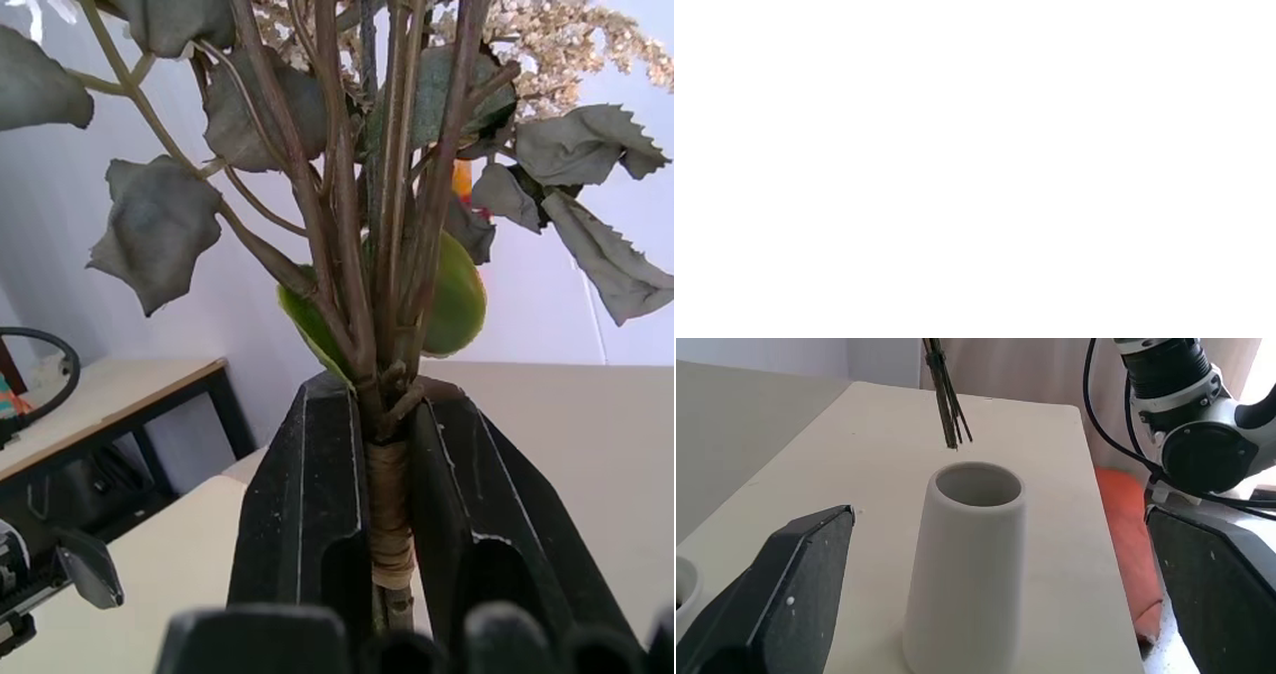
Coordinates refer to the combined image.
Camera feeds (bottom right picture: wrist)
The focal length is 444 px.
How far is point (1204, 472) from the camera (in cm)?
35.3
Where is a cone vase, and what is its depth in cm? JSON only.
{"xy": [965, 576], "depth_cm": 24.5}
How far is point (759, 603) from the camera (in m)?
0.06
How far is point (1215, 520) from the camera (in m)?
0.08
